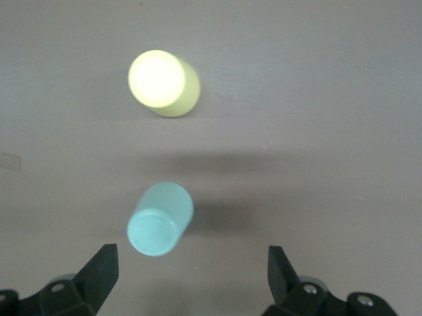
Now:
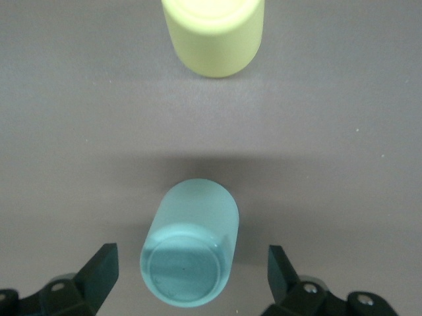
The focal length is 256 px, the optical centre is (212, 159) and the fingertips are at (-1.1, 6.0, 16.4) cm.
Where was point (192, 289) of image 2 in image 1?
[157, 244]
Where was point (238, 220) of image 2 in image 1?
[192, 207]
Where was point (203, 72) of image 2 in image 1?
[164, 115]
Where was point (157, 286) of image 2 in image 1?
[137, 243]
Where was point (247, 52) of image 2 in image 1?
[188, 105]
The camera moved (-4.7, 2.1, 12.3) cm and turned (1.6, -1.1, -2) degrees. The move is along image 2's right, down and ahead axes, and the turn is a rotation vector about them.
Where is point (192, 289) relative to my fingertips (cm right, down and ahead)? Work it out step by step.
Match in image 1: (157, 244)
Lens distortion: small
Without the rotation = (157, 244) rotated by (-1.6, 1.1, 2) degrees = (159, 250)
Shift in y = 250 - 289 = -39 px
Pixels from centre = 250 - 159 = 91 px
Depth = (focal length × move down - pixels from centre × move ahead) / shift = (256 × 2.1 - 91 × 12.3) / (-39) = (537.6 - 1119.3) / (-39) = -581.7 / (-39) = 14.9 cm
Right of the camera = (x - centre x) × depth / focal length = (192 - 212) × 14.9 / 256 = -1.2 cm
Down from the camera = (y - centre y) × depth / focal length = (289 - 159) × 14.9 / 256 = 7.6 cm
Offset = (right, down, depth) - fingertips = (-1.2, 7.6, 14.9) - (-1.1, 6.0, 16.4) = (-0.1, 1.6, -1.5) cm
Would closing now pinch that exact spot? maybe
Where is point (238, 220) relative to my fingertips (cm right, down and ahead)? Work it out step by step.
Match in image 1: (192, 207)
Lens distortion: small
Without the rotation = (192, 207) rotated by (-1.6, 1.1, 2) degrees = (195, 214)
Shift in x = 195 - 238 = -43 px
Pixels from centre = 195 - 212 = -17 px
Depth = (focal length × move right - pixels from centre × move ahead) / shift = (256 × (-4.7) - (-17) × 12.3) / (-43) = (-1203.2 - (-209.1)) / (-43) = -994.1 / (-43) = 23.1 cm
Right of the camera = (x - centre x) × depth / focal length = (238 - 212) × 23.1 / 256 = 2.3 cm
Down from the camera = (y - centre y) × depth / focal length = (220 - 159) × 23.1 / 256 = 5.5 cm
Offset = (right, down, depth) - fingertips = (2.3, 5.5, 23.1) - (-1.1, 6.0, 16.4) = (3.4, -0.5, 6.7) cm
Would closing now pinch that exact spot? no
